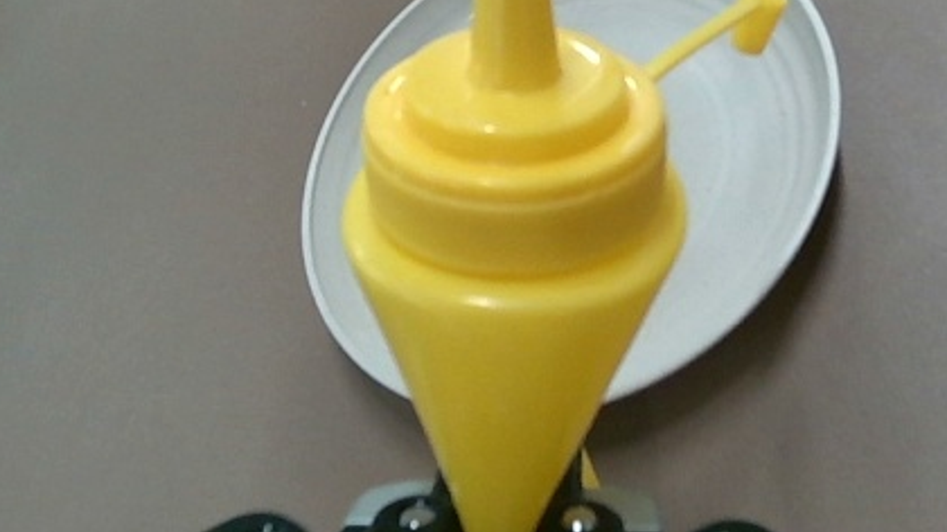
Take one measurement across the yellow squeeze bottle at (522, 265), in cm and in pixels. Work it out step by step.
Physical size: about 4.0 cm
Edges: (347, 198), (646, 313)
Size in pixels = sqrt((646 - 347)^2 + (313 - 198)^2) = 320 px
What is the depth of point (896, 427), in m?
0.239
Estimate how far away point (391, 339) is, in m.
0.110
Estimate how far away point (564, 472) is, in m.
0.130
